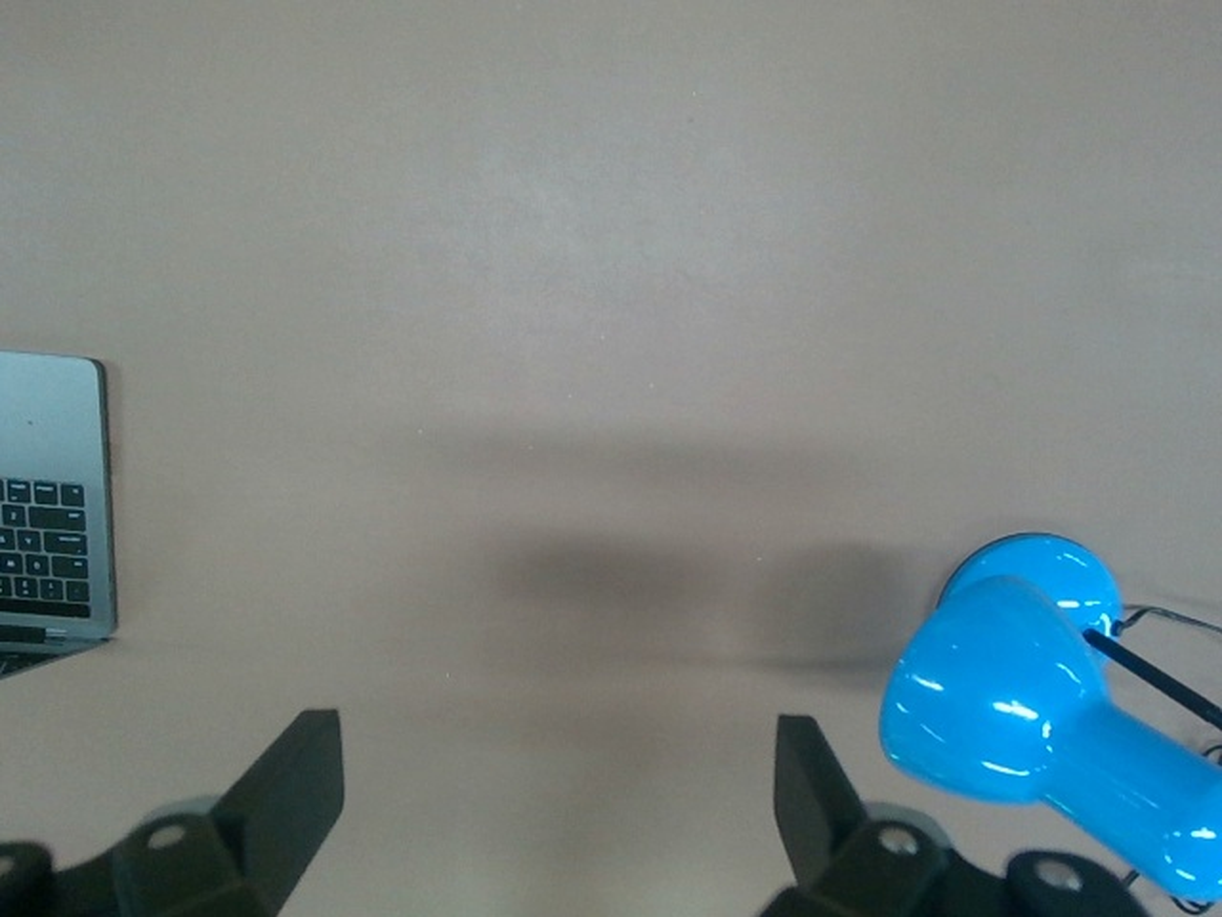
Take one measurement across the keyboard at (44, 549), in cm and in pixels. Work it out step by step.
Actual size ≈ 10.2 cm
Opposite edges: (44, 482), (44, 614)
Size in the image = 614 − 482 = 132 px
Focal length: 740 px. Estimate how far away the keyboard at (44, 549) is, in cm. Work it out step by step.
Distance = focal length × actual size / size in the image = 740 × 10.2 / 132 = 57.2 cm
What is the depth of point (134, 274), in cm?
51.3
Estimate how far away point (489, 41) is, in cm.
48.9
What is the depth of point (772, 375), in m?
0.532
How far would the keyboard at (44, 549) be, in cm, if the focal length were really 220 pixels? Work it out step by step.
Distance = focal length × actual size / size in the image = 220 × 10.2 / 132 = 17.0 cm
